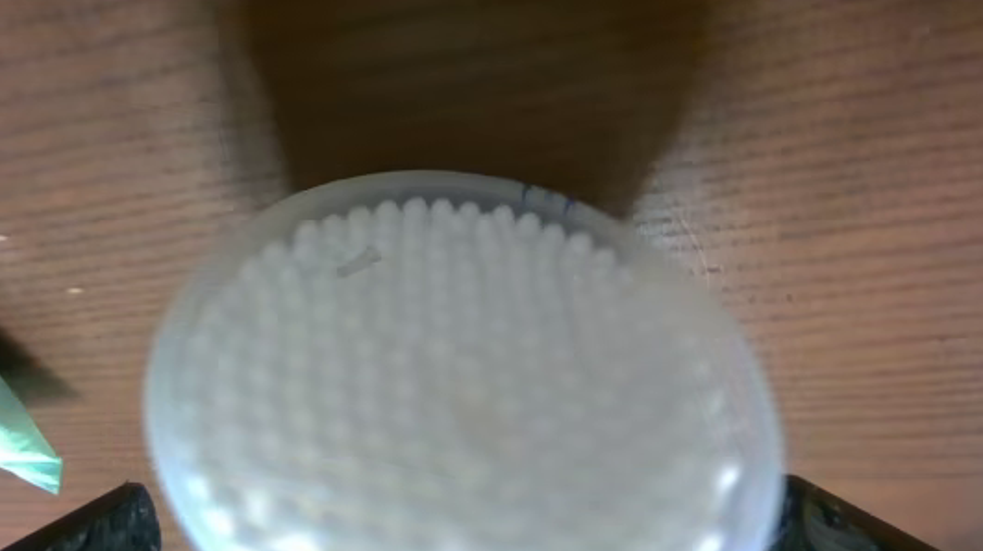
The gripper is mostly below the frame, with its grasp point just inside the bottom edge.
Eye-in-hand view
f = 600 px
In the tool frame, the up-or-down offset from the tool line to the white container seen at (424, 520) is 1.9cm up.
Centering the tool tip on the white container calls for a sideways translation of 0.3cm to the left.
